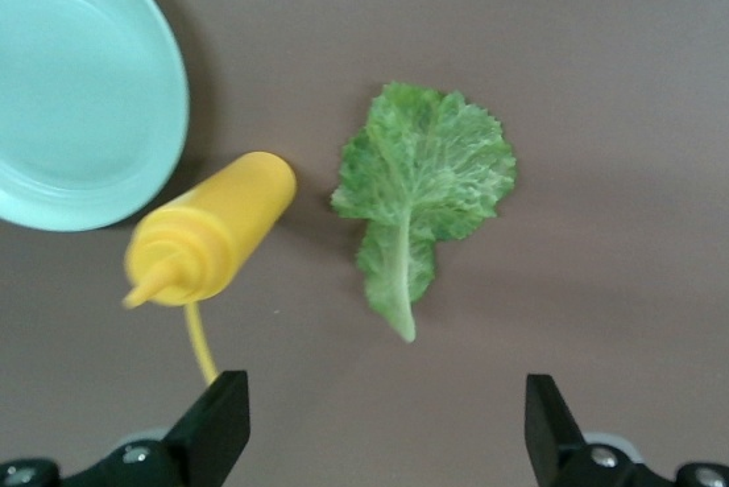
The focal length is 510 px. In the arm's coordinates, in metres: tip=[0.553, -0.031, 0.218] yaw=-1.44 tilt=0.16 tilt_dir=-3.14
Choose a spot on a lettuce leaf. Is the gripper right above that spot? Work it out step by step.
Lettuce leaf: at (419, 190)
Spot straight below the gripper: (411, 215)
Gap right in the picture ≈ 0.006 m
Gap up in the picture ≈ 0.016 m
Picture right, in the arm's axes = (cos(yaw), sin(yaw)) = (cos(-1.44), sin(-1.44)) = (0.130, -0.991)
Picture up, in the arm's axes = (-sin(yaw), cos(yaw)) = (0.991, 0.130)
Move = gap right × picture right + gap up × picture up = 0.006 × (0.130, -0.991) + 0.016 × (0.991, 0.130) = (0.017, -0.004) m
New position = tip + move = (0.553, -0.031) + (0.017, -0.004) = (0.570, -0.035) m
Distance to move = √(0.017² + (-0.004)²) = 0.017 m
Lined up (within 0.02 m)? 0.017 < 0.02, so yes
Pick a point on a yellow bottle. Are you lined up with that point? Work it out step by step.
Yellow bottle: at (211, 232)
Spot straight below the gripper: (411, 215)
Gap right in the picture ≈ -0.085 m
Gap up in the picture ≈ 0.029 m (measured parallel to the ground, though from here the point appears below the landing spot)
Picture right, in the arm's axes = (cos(yaw), sin(yaw)) = (cos(-1.44), sin(-1.44)) = (0.130, -0.991)
Picture up, in the arm's axes = (-sin(yaw), cos(yaw)) = (0.991, 0.130)
Move = gap right × picture right + gap up × picture up = -0.085 × (0.130, -0.991) + 0.029 × (0.991, 0.130) = (0.018, 0.088) m
New position = tip + move = (0.553, -0.031) + (0.018, 0.088) = (0.571, 0.057) m
Distance to move = √(0.018² + 0.088²) = 0.090 m
Lined up (within 0.02 m)? 0.090 ≥ 0.02, so no
